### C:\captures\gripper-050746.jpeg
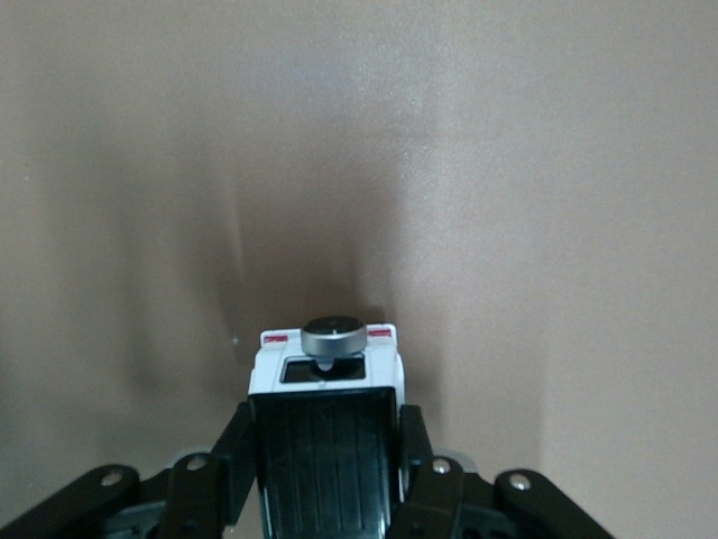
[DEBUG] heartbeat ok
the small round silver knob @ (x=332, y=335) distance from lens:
14.4 cm
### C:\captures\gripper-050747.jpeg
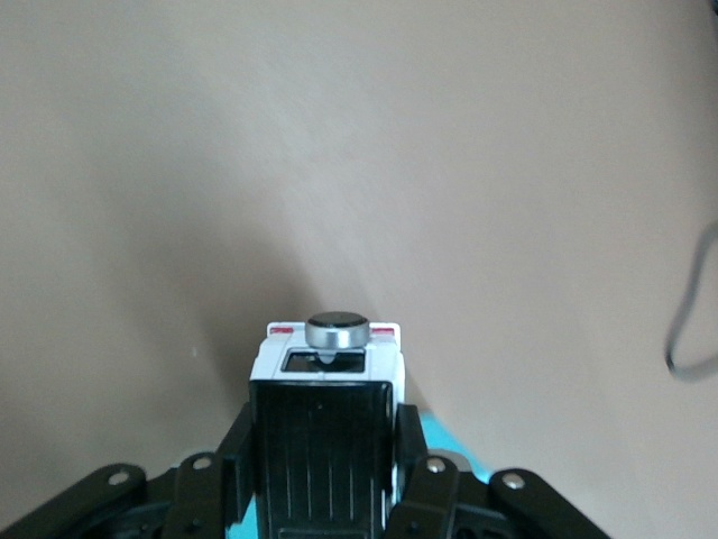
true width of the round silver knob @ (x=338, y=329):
2.3 cm
